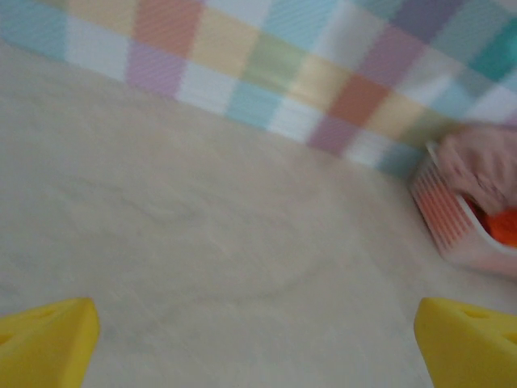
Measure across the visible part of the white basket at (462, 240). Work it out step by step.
Real size ≈ 23.9 cm
Edge pixels: (416, 173), (495, 272)
Size in the image = √((495 − 416)² + (272 − 173)²) = 127 px
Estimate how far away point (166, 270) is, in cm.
34.9
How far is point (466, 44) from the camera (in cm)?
51.3
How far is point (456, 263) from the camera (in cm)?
58.9
